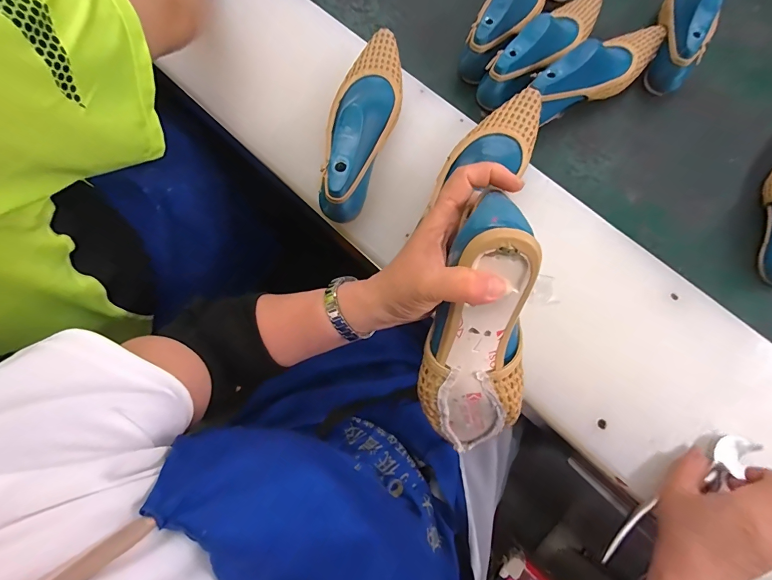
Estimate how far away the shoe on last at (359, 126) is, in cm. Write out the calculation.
Endpoints: (394, 36), (324, 215)
Actual size ≈ 22.0 cm
Size in pixels = √((394 − 324)² + (215 − 36)²) = 192 px
Focal length ≈ 370 px
Depth = focal length × actual size ÷ size in pixels = 370 × 22.0 ÷ 192 = 42.4 cm
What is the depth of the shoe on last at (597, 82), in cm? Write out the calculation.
Endpoints: (530, 86), (665, 29)
Actual size ≈ 20.6 cm
Size in pixels = √((665 − 530)² + (86 − 29)²) = 147 px
Depth = focal length × actual size ÷ size in pixels = 370 × 20.6 ÷ 147 = 51.9 cm
